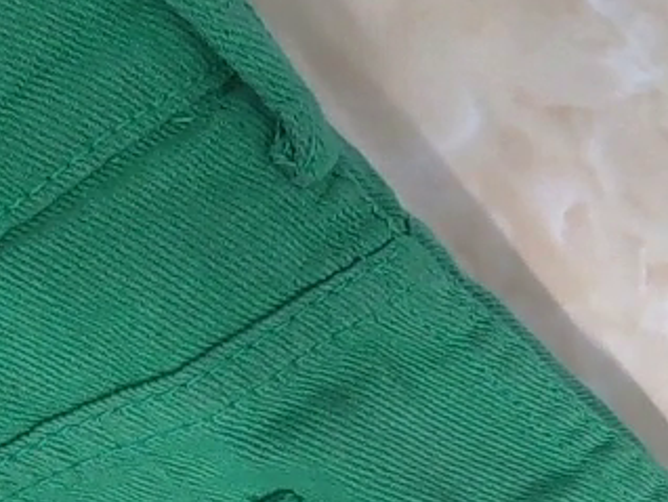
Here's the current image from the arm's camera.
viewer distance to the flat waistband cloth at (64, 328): 5.9 in.
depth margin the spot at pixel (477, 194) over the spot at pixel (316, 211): 1.0 in.
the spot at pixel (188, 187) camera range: 6.2 in.
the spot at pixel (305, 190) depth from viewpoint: 6.3 in.
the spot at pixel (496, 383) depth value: 6.7 in.
